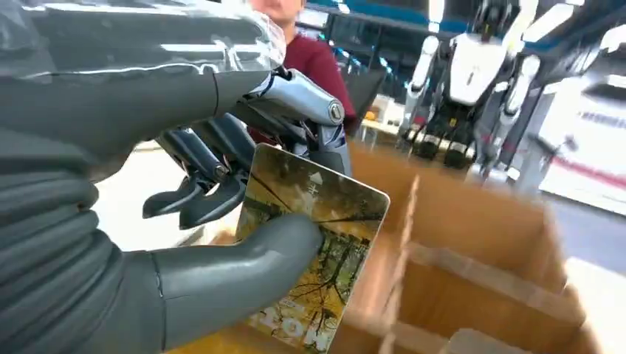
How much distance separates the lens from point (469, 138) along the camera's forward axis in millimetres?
1850

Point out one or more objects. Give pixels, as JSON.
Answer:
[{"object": "card", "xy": [340, 261]}]

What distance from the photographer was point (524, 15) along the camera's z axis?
5.135ft

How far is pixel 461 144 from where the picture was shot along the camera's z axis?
1886mm
